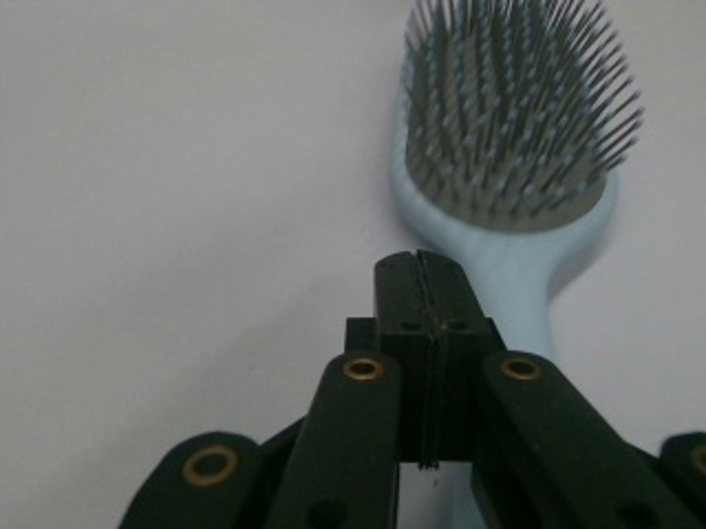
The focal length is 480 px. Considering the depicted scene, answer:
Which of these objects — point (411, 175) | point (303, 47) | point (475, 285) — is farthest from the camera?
point (303, 47)

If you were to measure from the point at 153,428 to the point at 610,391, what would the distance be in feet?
0.404

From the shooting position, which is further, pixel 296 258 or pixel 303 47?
pixel 303 47

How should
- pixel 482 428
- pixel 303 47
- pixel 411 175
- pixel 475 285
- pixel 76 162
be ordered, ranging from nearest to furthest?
pixel 482 428 → pixel 475 285 → pixel 411 175 → pixel 76 162 → pixel 303 47

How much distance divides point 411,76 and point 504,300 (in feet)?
0.307

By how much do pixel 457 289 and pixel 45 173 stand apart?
0.557ft

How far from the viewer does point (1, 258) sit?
163 mm

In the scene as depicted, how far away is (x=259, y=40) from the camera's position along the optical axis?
8.80 inches

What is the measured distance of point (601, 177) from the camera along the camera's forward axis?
136 mm

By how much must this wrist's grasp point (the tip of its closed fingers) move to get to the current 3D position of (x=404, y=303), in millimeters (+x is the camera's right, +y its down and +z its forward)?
(-3, 0, -25)

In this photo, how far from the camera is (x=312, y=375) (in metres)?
0.134

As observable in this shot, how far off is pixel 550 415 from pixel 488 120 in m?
0.094

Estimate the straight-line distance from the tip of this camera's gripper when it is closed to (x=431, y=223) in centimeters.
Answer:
3.2

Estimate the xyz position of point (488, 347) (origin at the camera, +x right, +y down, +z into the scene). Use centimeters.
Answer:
(2.2, 1.4, 7.9)

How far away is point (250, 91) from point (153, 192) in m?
0.062

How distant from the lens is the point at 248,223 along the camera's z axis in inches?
6.51

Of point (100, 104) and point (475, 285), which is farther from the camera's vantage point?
point (100, 104)

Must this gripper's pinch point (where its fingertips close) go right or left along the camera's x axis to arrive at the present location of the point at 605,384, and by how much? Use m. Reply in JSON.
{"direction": "right", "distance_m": 0.056}

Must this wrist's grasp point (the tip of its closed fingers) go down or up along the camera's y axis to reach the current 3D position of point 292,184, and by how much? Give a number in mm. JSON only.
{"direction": "up", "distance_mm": 37}

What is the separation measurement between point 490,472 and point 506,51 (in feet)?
0.438

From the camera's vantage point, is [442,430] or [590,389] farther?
[590,389]

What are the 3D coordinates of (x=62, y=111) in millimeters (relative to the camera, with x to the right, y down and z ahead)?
(-122, -65, 203)

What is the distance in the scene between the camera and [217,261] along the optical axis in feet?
0.516

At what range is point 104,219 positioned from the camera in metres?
0.170

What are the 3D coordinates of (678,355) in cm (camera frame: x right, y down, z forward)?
(9.1, 2.6, 13.1)

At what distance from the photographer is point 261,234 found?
0.162m

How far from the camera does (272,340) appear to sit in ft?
0.462
